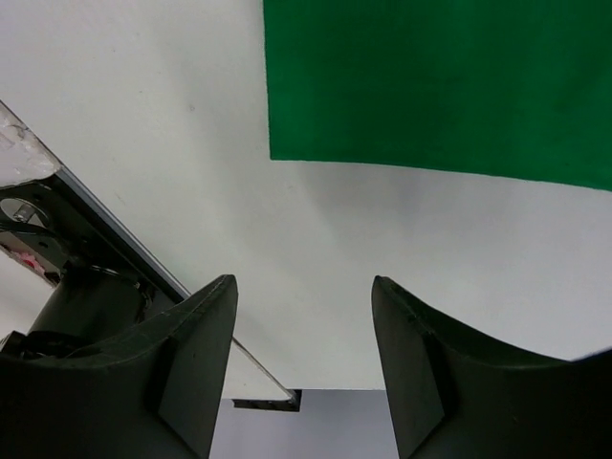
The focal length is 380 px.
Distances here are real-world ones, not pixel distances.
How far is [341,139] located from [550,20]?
8.4cm

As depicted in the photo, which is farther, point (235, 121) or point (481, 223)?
point (481, 223)

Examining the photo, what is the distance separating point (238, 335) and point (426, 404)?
29.4 cm

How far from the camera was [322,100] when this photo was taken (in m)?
0.155

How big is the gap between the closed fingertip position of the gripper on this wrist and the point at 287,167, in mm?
66

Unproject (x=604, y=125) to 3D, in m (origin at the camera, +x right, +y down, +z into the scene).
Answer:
(0.118, -0.040, 0.145)

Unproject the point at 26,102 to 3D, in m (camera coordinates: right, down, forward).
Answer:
(-0.132, -0.060, 0.178)

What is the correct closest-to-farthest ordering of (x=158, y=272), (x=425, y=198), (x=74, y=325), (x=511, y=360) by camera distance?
(x=511, y=360) → (x=425, y=198) → (x=74, y=325) → (x=158, y=272)

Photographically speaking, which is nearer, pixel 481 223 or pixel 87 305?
pixel 481 223

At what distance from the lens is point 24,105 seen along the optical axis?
18.0cm

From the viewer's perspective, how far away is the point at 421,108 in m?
0.154

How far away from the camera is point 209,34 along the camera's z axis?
0.472 feet

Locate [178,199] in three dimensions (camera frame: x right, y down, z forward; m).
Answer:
(-0.072, -0.017, 0.218)

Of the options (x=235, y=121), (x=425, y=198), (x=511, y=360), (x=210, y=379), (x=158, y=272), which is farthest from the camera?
(x=158, y=272)

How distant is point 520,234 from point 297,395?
366 mm

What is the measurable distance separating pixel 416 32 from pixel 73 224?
22.4 cm

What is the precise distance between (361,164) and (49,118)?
0.156 m

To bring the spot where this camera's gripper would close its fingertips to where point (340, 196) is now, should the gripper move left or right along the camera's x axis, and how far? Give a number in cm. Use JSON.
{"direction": "right", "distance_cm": 2.0}

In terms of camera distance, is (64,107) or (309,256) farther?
(309,256)

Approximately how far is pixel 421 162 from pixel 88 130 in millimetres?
164

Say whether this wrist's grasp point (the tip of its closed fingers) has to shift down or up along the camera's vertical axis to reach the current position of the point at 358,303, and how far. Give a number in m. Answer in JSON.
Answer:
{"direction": "down", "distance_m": 0.036}

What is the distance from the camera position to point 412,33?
0.132 meters

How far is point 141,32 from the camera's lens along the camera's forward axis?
0.147 m

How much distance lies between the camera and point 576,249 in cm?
21.0

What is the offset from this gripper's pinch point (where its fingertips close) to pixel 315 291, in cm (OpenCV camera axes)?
(0.9, 2.6, 12.8)

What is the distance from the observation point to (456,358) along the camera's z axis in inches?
2.57

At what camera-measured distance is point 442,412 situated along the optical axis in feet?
0.227
